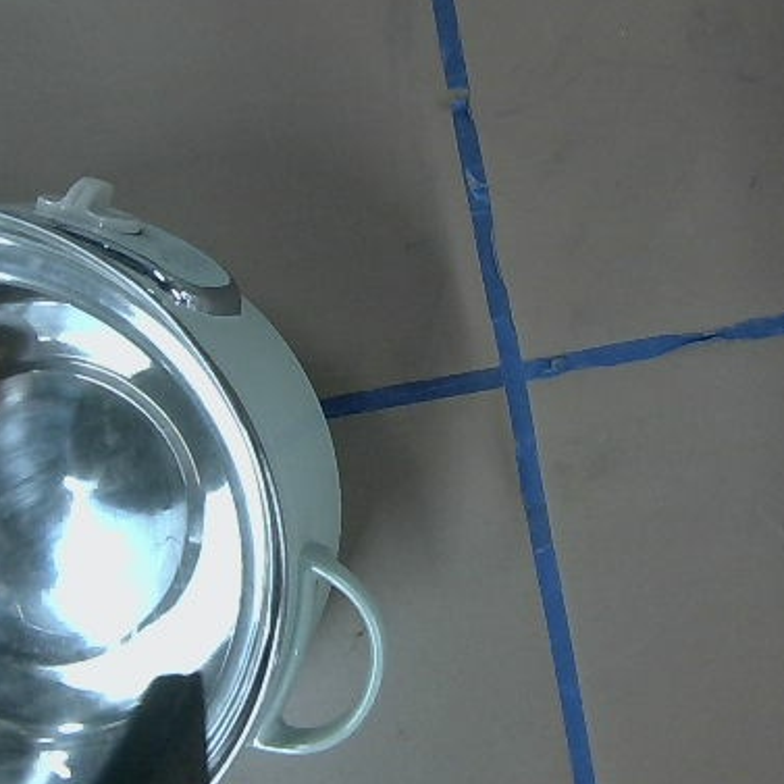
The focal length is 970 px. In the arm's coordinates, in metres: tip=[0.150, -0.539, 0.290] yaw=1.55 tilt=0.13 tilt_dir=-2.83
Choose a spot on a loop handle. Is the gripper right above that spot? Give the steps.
Loop handle: at (331, 664)
Where the gripper would land: (476, 472)
Gap right in the image ≈ -0.070 m
Gap up in the image ≈ -0.089 m
Image right, in the arm's axes = (cos(yaw), sin(yaw)) = (cos(1.55), sin(1.55)) = (0.021, 1.000)
Image up, in the arm's axes = (-sin(yaw), cos(yaw)) = (-1.000, 0.021)
Move = gap right · image right + gap up · image up = -0.070 · (0.021, 1.000) + (-0.089) · (-1.000, 0.021) = (0.088, -0.072) m
Target = tip + move = (0.150, -0.539) + (0.088, -0.072) = (0.238, -0.611) m
Length of the move = √(0.088² + (-0.072)²) = 0.114 m
Lined up (within 0.02 m)? 0.114 ≥ 0.02, so no
